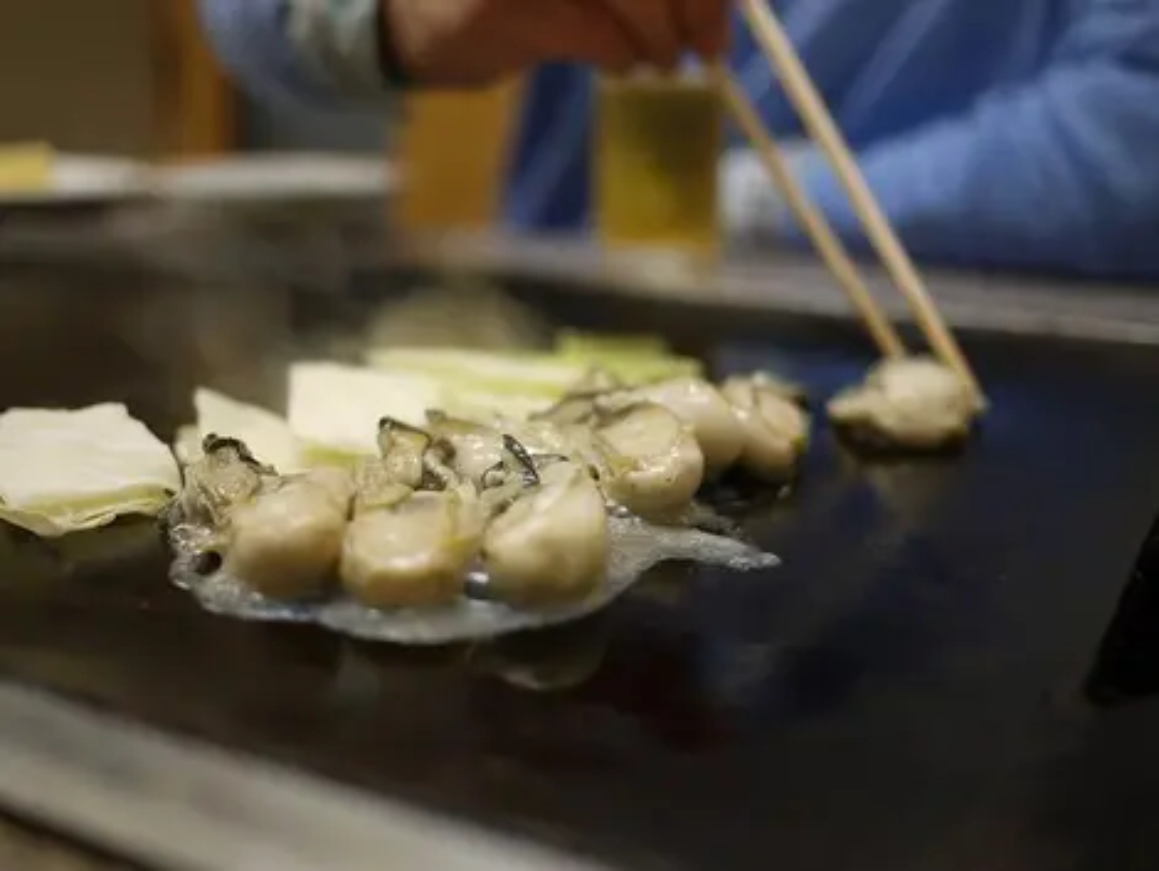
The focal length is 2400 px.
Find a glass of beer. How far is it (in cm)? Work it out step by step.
Location: (659, 164)
Edges: (657, 75), (659, 247)
Apparent size = sqrt((659 - 657)^2 + (247 - 75)^2) = 172 px
Actual size: about 9.0 cm
Distance from the camera = focal length * actual size / apparent size = 2400 * 9.0 / 172 = 125.6 cm
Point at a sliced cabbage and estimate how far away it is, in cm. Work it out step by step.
Location: (484, 368)
Edges: (368, 359), (580, 378)
Apparent size = sqrt((580 - 368)^2 + (378 - 359)^2) = 213 px
Actual size: about 8.1 cm
Distance from the camera = focal length * actual size / apparent size = 2400 * 8.1 / 213 = 91.3 cm
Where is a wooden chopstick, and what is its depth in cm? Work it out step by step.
Location: (807, 213)
Edges: (713, 65), (898, 356)
Apparent size = sqrt((898 - 713)^2 + (356 - 65)^2) = 345 px
Actual size: about 14.5 cm
Distance from the camera = focal length * actual size / apparent size = 2400 * 14.5 / 345 = 100.9 cm
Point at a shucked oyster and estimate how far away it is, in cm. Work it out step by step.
Location: (267, 519)
Edges: (188, 470), (336, 563)
Apparent size = sqrt((336 - 188)^2 + (563 - 470)^2) = 175 px
Actual size: about 5.1 cm
Distance from the camera = focal length * actual size / apparent size = 2400 * 5.1 / 175 = 69.9 cm
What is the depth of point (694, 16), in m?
1.133
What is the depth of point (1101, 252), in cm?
123.9
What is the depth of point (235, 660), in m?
0.660
